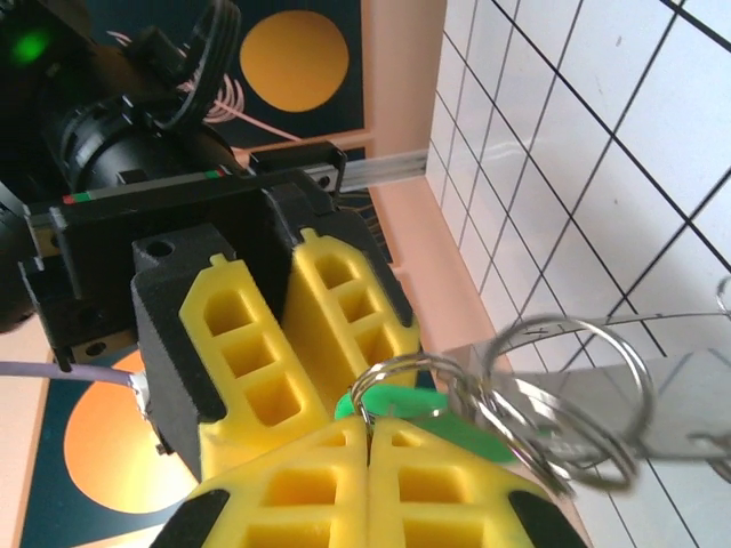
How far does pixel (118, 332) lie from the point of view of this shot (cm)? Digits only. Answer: 14
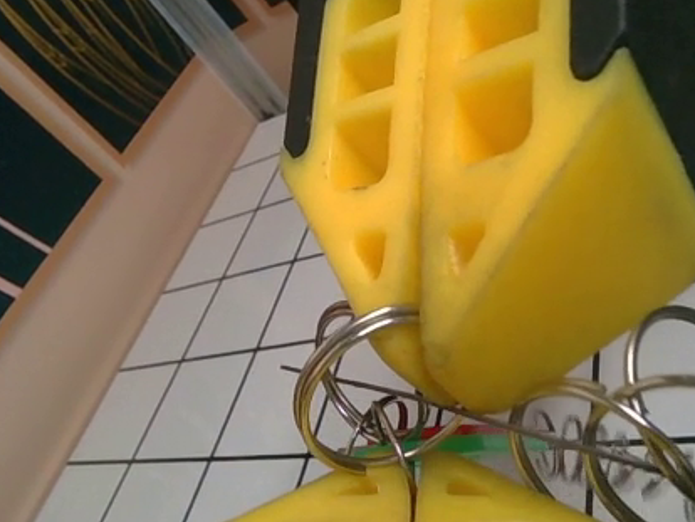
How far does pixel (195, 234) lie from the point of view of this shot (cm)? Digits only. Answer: 81
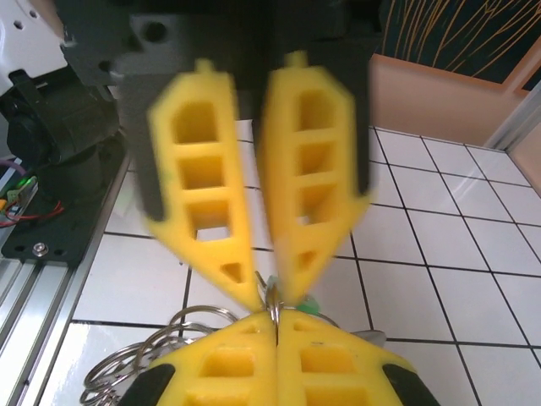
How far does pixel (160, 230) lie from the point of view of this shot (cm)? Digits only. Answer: 8
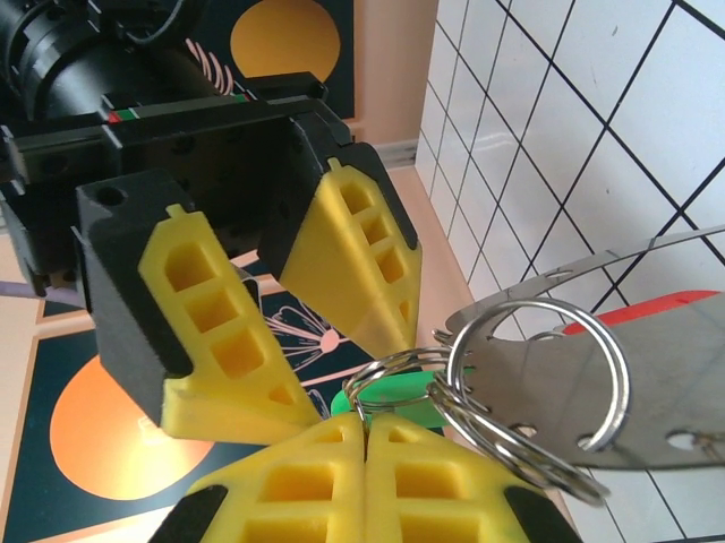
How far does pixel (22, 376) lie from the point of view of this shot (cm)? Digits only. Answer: 70
